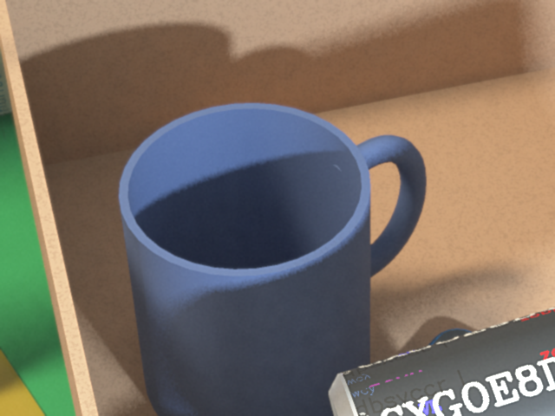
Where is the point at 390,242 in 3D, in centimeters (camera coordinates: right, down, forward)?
(4.2, 1.3, 63.1)

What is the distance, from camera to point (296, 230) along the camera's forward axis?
0.629 m

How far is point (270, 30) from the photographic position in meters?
0.694

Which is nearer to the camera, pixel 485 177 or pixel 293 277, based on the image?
pixel 293 277

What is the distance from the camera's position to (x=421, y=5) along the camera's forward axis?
0.705 metres

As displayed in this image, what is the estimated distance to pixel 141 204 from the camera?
0.587m

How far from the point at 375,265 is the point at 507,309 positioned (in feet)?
0.185

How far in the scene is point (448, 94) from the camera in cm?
73.7

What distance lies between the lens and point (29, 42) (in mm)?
668

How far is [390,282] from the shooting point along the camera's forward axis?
65.8 cm

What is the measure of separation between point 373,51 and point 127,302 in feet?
0.509

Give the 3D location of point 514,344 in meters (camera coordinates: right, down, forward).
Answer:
(0.066, 0.038, 0.467)

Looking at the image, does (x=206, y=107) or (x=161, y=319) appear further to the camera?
(x=206, y=107)

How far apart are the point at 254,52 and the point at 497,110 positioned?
111mm

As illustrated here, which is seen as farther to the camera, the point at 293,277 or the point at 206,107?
the point at 206,107

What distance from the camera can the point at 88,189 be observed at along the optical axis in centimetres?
70.2

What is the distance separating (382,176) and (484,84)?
2.92 inches
